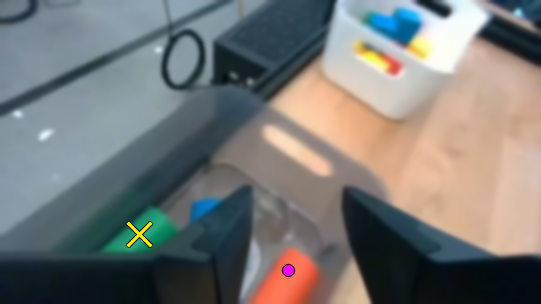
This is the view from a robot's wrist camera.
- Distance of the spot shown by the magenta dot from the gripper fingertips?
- 8.7cm
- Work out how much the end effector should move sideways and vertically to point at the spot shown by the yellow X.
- Left 9.4cm, down 5.0cm
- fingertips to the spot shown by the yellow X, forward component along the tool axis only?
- 4.6cm
